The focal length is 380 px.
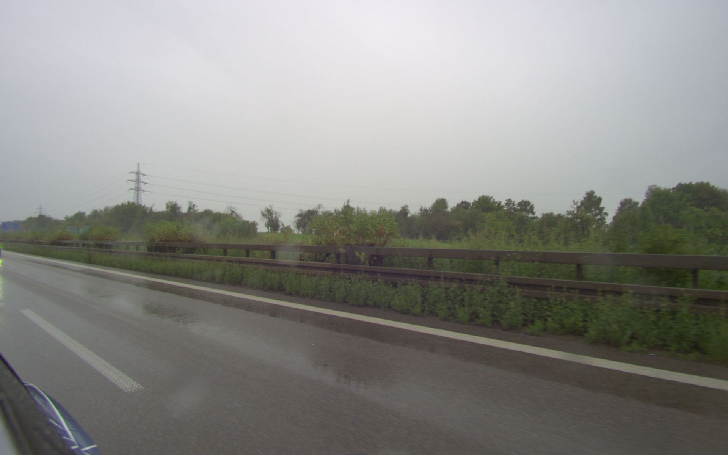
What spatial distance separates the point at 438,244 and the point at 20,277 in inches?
607

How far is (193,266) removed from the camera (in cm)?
1282

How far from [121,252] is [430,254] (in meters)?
17.0

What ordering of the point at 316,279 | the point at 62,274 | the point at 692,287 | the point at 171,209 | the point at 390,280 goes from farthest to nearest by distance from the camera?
the point at 171,209, the point at 62,274, the point at 316,279, the point at 390,280, the point at 692,287

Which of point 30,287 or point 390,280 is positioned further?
point 30,287

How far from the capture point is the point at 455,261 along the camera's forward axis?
8.61 meters

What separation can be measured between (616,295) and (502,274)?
1.63 metres

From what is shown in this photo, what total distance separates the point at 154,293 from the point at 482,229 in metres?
14.1

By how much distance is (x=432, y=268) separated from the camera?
25.5 feet

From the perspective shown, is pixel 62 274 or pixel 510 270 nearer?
pixel 510 270

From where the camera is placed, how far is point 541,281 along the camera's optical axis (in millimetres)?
5902

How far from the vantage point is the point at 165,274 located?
14.0m

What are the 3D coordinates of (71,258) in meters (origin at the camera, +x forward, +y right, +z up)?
(22.81, -17.31, -1.89)

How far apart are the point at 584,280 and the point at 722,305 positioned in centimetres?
150

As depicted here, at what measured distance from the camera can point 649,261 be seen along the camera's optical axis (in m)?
5.24

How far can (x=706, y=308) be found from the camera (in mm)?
4548

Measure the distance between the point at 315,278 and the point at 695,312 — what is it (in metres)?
6.97

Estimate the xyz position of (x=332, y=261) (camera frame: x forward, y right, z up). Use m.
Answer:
(9.96, -0.68, -0.89)

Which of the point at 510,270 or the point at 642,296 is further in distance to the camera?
the point at 510,270

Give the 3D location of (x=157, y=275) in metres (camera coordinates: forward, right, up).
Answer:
(14.32, -7.61, -1.81)

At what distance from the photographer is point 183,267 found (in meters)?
13.2

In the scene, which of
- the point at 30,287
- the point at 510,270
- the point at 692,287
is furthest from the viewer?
the point at 30,287

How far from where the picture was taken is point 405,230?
874 centimetres
